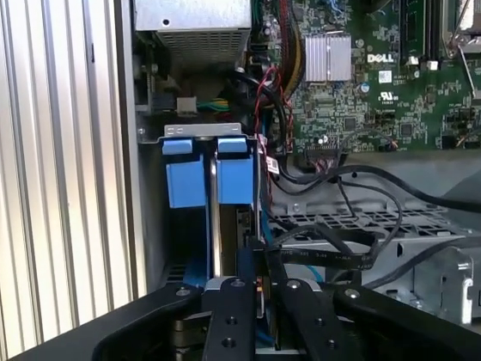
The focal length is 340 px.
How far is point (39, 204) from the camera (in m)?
0.347
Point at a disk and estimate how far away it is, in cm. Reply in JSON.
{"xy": [228, 240], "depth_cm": 20.9}
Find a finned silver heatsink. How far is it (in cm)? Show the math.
Location: (328, 58)
Endpoints: (328, 33), (328, 81)
Apparent size = 81 - 33 = 48 px
Physical size ≈ 4.5 cm
Depth = focal length · physical size / apparent size = 340 · 4.5 / 48 = 31.9 cm
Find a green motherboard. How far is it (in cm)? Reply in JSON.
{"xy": [385, 78], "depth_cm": 33.5}
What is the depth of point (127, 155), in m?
0.185
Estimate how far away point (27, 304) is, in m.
0.353
